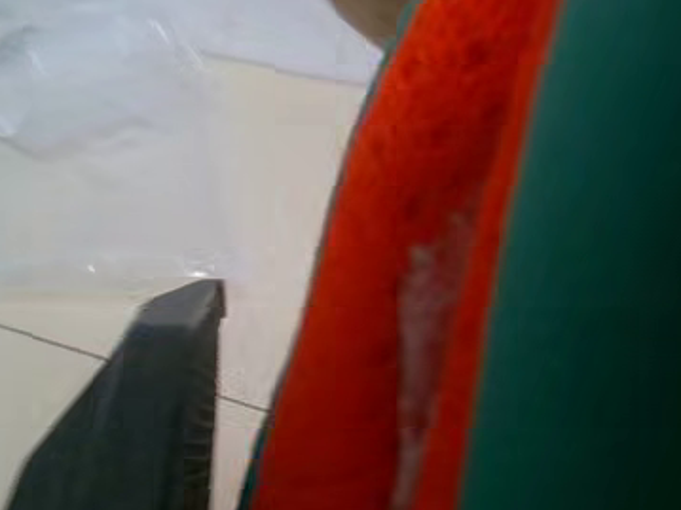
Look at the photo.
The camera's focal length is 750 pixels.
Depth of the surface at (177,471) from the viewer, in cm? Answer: 6.1cm
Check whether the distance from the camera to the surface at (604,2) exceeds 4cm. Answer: yes
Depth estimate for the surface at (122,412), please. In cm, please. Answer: 6.4cm
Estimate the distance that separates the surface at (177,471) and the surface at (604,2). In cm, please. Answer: 5.6cm
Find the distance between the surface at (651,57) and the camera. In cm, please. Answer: 6.6cm
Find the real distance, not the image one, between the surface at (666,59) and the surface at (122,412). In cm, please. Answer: 5.5cm
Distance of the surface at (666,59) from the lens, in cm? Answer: 6.5cm
